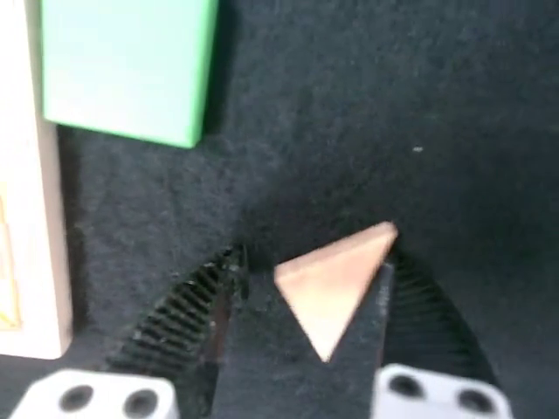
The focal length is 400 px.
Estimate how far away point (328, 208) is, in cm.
10.9
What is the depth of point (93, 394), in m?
0.07
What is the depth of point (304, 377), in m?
0.13
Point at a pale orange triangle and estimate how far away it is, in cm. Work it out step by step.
Pixel: (336, 284)
Edge pixels: (296, 258), (363, 295)
Apparent size = sqrt((363 - 296)^2 + (295 - 258)^2) = 77 px
True size: about 2.2 cm
Distance = focal length * true size / apparent size = 400 * 2.2 / 77 = 11.4 cm
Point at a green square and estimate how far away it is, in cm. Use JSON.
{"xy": [127, 65], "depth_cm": 8.9}
